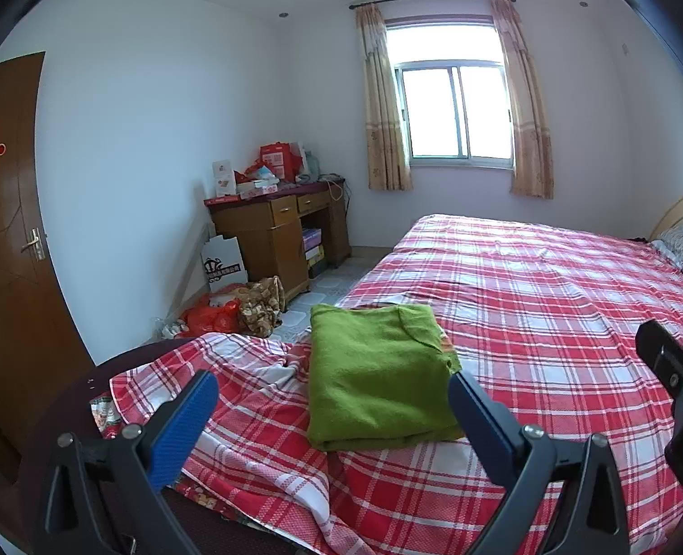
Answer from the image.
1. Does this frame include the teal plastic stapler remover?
Nope
2. How far into the scene is the checked bed at pixel (542, 301), counting from the camera? If something is missing from the image, reply "absent".
~0.52 m
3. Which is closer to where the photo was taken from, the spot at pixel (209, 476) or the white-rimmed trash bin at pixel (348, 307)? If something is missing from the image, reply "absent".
absent
4. What depth does the camera see the spot at pixel (329, 198) at?
~2.21 m
